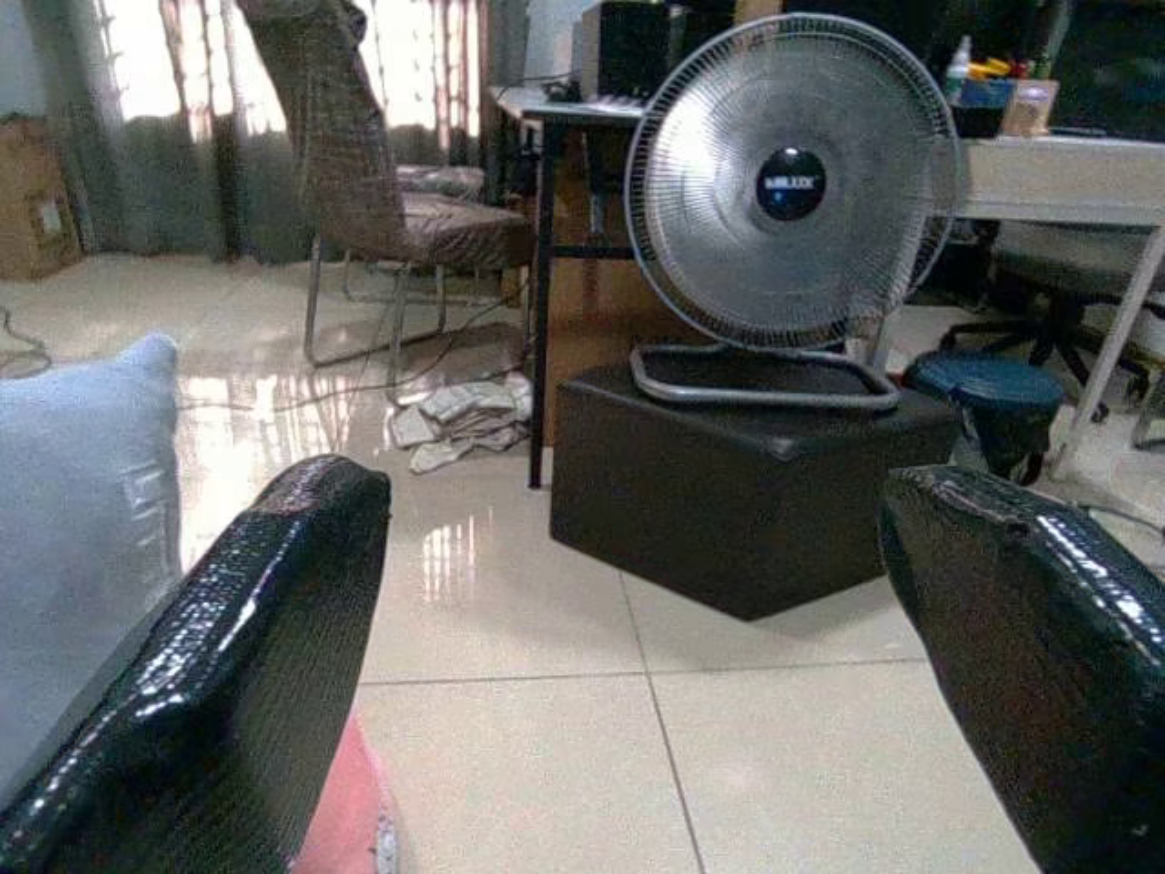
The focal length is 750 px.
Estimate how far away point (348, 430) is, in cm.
151.8
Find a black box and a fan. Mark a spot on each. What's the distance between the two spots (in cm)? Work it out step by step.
Black box: at (745, 485), depth ≈ 99.1 cm
Fan: at (790, 192), depth ≈ 95.4 cm
Offset in the image plane ≈ 38.2 cm
Depth offset = 99.1 - 95.4 = 3.7 cm
Distance = √(offset in the image plane² + depth offset²) = √(38.2² + 3.7²) = 38.4 cm
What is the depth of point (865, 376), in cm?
114.1
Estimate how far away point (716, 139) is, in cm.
100.0
